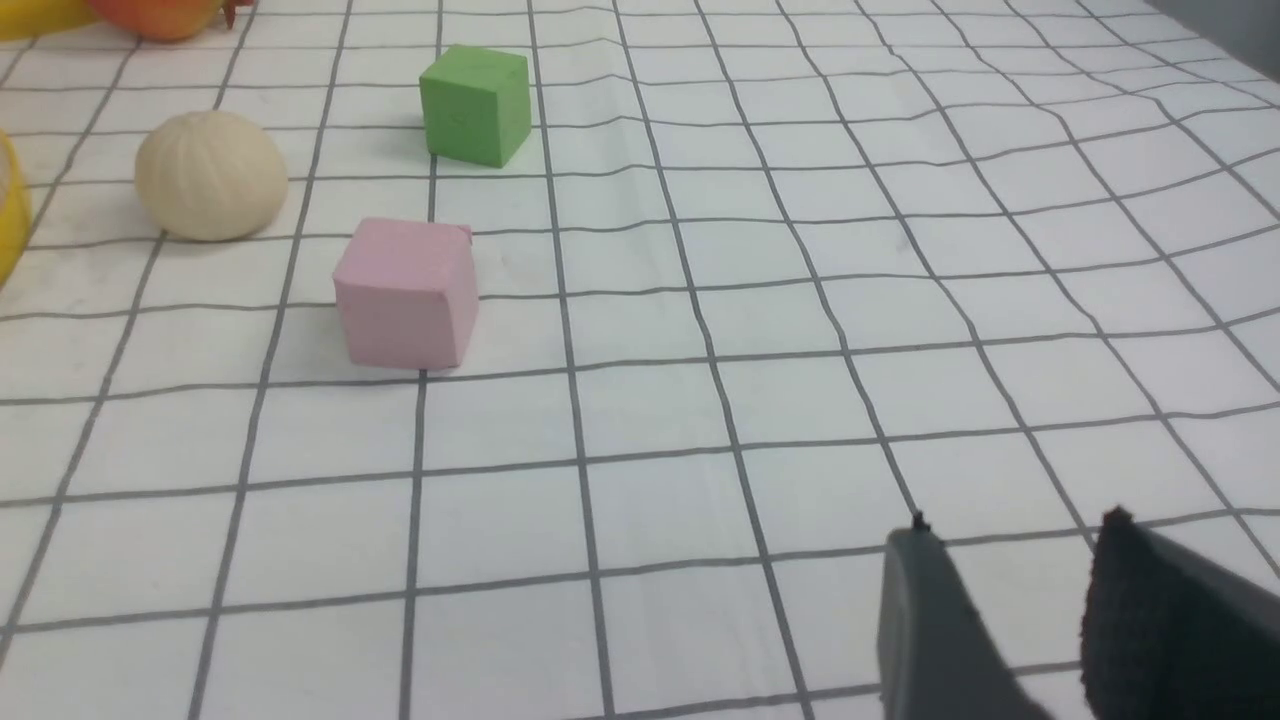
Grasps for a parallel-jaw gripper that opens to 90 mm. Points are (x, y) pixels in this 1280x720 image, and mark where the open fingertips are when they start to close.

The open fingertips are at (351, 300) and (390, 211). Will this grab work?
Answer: No

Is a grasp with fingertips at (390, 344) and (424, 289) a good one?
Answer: No

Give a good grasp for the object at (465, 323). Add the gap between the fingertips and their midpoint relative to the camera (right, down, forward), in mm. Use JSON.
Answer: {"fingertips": [[326, 310], [503, 320]], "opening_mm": 59, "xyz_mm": [-82, -21, 306]}

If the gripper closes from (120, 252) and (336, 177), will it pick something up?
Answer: Yes

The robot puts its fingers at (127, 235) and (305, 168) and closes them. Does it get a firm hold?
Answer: Yes

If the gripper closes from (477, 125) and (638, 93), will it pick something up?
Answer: No

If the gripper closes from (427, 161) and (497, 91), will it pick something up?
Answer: Yes

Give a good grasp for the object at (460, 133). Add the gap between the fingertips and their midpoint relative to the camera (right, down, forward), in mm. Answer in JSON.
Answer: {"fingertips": [[392, 149], [566, 114]], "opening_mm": 79, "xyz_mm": [-77, -107, 396]}

